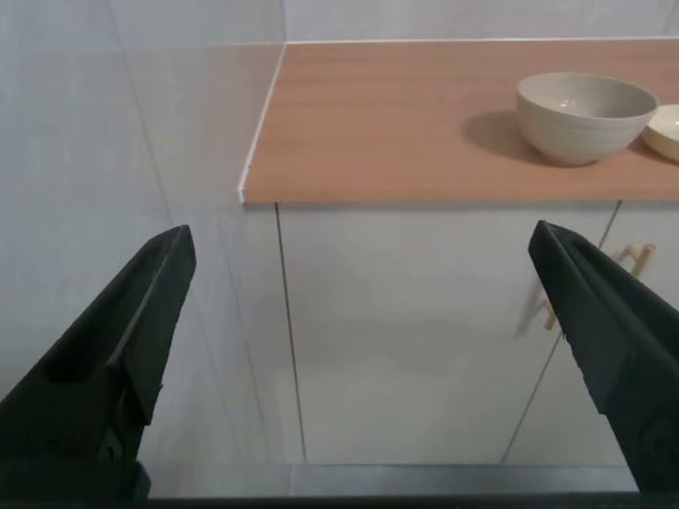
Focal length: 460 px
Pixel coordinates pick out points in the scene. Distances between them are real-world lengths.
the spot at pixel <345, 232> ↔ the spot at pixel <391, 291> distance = 10.2 centimetres
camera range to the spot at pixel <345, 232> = 49.5 centimetres
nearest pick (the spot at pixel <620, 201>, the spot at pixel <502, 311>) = the spot at pixel <620, 201>
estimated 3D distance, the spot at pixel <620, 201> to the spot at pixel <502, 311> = 18.1 centimetres
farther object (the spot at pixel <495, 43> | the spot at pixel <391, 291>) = the spot at pixel <495, 43>
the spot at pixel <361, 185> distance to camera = 46.2 centimetres
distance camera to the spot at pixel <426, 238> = 49.8 centimetres
